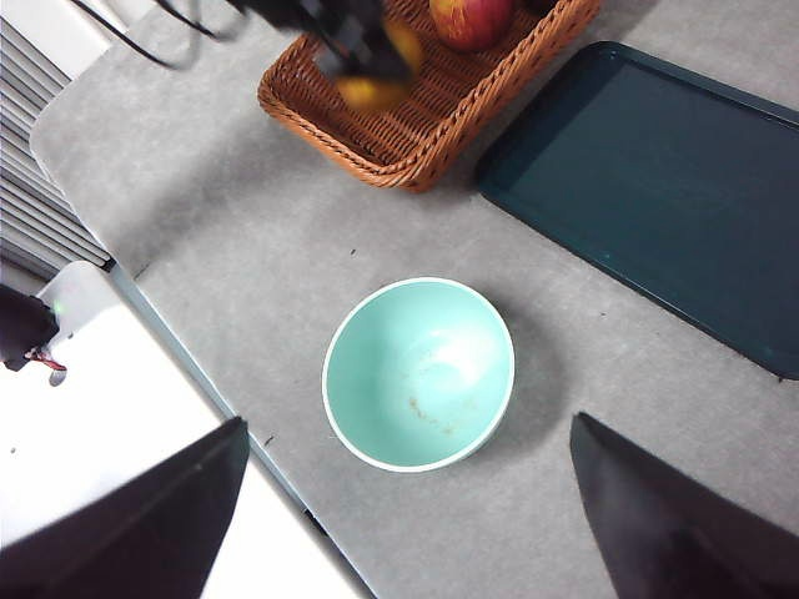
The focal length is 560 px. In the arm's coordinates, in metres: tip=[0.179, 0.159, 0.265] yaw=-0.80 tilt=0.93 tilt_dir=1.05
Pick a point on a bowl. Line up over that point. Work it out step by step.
Bowl: at (418, 376)
Spot straight below the gripper: (553, 544)
Error right in the picture ≈ -0.078 m
Error up in the picture ≈ 0.108 m
Picture right, in the arm's axes = (cos(yaw), sin(yaw)) = (cos(-0.80), sin(-0.80)) = (0.697, -0.717)
Picture up, in the arm's axes = (-sin(yaw), cos(yaw)) = (0.717, 0.697)
Move = error right × picture right + error up × picture up = -0.078 × (0.697, -0.717) + 0.108 × (0.717, 0.697) = (0.023, 0.131) m
Target = tip + move = (0.179, 0.159) + (0.023, 0.131) = (0.202, 0.290) m
Length of the move = √(0.023² + 0.131²) = 0.133 m
Lined up before moving (within 0.02 m)? 0.133 ≥ 0.02, so no
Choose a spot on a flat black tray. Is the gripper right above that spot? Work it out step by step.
Flat black tray: at (662, 187)
Spot straight below the gripper: (553, 544)
Error right in the picture ≈ 0.100 m
Error up in the picture ≈ 0.224 m
Picture right, in the arm's axes = (cos(yaw), sin(yaw)) = (cos(-0.80), sin(-0.80)) = (0.697, -0.717)
Picture up, in the arm's axes = (-sin(yaw), cos(yaw)) = (0.717, 0.697)
Move = error right × picture right + error up × picture up = 0.100 × (0.697, -0.717) + 0.224 × (0.717, 0.697) = (0.230, 0.084) m
Target = tip + move = (0.179, 0.159) + (0.230, 0.084) = (0.409, 0.243) m
Length of the move = √(0.230² + 0.084²) = 0.245 m
Lined up (within 0.02 m)? 0.245 ≥ 0.02, so no
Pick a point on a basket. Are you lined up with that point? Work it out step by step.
Basket: at (425, 112)
Spot straight below the gripper: (553, 544)
Error right in the picture ≈ -0.066 m
Error up in the picture ≈ 0.338 m
Picture right, in the arm's axes = (cos(yaw), sin(yaw)) = (cos(-0.80), sin(-0.80)) = (0.697, -0.717)
Picture up, in the arm's axes = (-sin(yaw), cos(yaw)) = (0.717, 0.697)
Move = error right × picture right + error up × picture up = -0.066 × (0.697, -0.717) + 0.338 × (0.717, 0.697) = (0.196, 0.283) m
Target = tip + move = (0.179, 0.159) + (0.196, 0.283) = (0.375, 0.442) m
Length of the move = √(0.196² + 0.283²) = 0.344 m
Lined up (within 0.02 m)? 0.344 ≥ 0.02, so no
